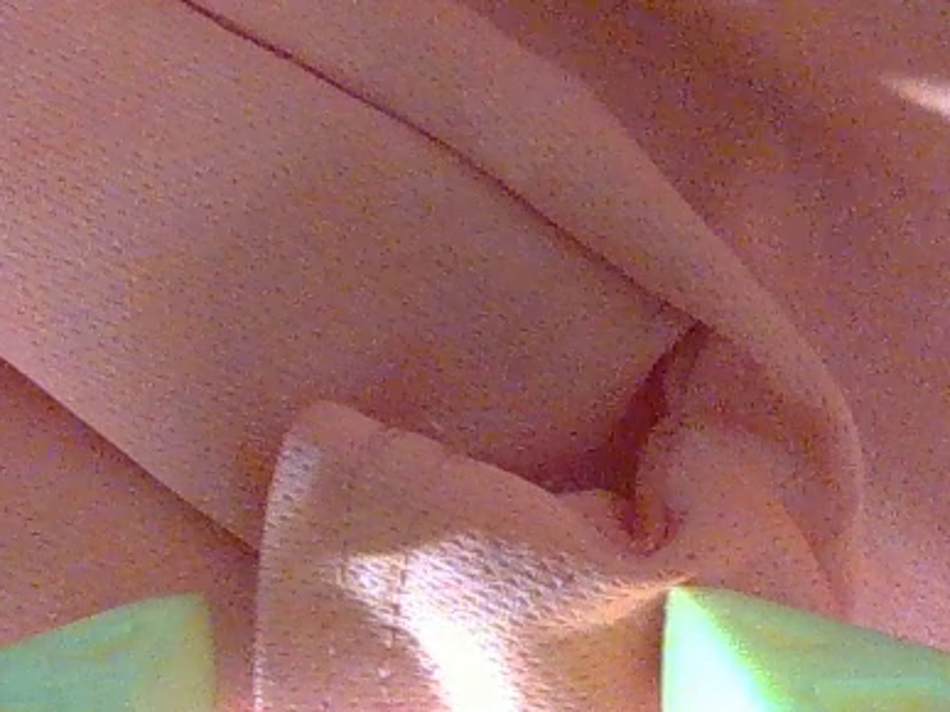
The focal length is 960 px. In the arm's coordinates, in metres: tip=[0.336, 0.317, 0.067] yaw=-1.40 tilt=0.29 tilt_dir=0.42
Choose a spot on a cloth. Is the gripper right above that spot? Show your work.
Cloth: at (423, 175)
Where the gripper would land: (439, 639)
Error right in the image: about -0.003 m
Error up in the image: about 0.044 m
Image right, in the arm's axes = (cos(yaw), sin(yaw)) = (cos(-1.40), sin(-1.40)) = (0.170, -0.985)
Image up, in the arm's axes = (-sin(yaw), cos(yaw)) = (0.985, 0.170)
Move = error right * image right + error up * image up = -0.003 * (0.170, -0.985) + 0.044 * (0.985, 0.170) = (0.043, 0.010) m
Target = tip + move = (0.336, 0.317) + (0.043, 0.010) = (0.379, 0.327) m
Distance to move = sqrt(0.043^2 + 0.010^2) = 0.044 m
Lined up (within 0.02 m)? 0.044 >= 0.02, so no
